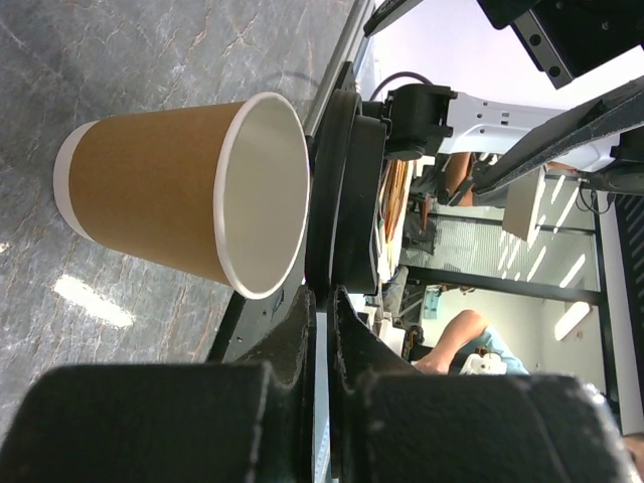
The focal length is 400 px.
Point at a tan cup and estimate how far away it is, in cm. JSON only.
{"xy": [195, 190], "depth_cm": 13.6}
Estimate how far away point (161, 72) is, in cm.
22.4
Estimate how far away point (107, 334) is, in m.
0.21
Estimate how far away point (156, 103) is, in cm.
22.4
